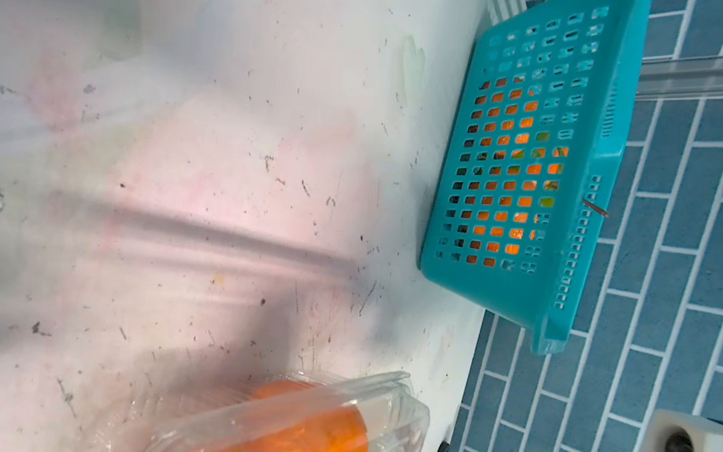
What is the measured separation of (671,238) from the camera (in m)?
0.611

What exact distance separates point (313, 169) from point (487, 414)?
1.965 ft

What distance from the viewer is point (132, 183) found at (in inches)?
4.99

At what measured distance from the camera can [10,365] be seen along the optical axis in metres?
0.098

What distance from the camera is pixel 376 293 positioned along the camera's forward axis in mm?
300

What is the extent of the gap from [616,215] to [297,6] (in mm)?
604

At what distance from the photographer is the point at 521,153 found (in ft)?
1.047

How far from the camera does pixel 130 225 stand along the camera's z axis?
0.419 feet

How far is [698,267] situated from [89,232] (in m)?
0.704

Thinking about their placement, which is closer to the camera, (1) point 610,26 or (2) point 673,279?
(1) point 610,26

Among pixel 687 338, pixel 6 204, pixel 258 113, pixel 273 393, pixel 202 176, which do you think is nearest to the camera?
pixel 6 204

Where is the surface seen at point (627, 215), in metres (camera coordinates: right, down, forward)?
(0.367, -0.005, 0.638)

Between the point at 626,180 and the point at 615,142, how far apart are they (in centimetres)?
9.2

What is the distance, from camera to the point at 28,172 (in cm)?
10.1

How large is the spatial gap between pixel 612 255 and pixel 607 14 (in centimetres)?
41.9

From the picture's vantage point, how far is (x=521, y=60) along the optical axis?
0.339 metres

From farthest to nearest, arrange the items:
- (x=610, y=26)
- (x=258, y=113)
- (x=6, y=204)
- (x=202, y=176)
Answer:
(x=610, y=26) → (x=258, y=113) → (x=202, y=176) → (x=6, y=204)

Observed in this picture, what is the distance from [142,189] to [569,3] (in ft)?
1.041

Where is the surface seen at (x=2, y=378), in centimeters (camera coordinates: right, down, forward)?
(-10.6, 4.1, 9.6)

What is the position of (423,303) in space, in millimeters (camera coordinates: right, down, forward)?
(57, 73, 388)

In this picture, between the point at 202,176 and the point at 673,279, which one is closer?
the point at 202,176

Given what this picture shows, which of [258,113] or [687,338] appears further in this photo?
[687,338]

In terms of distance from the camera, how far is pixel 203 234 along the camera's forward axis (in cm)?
15.5
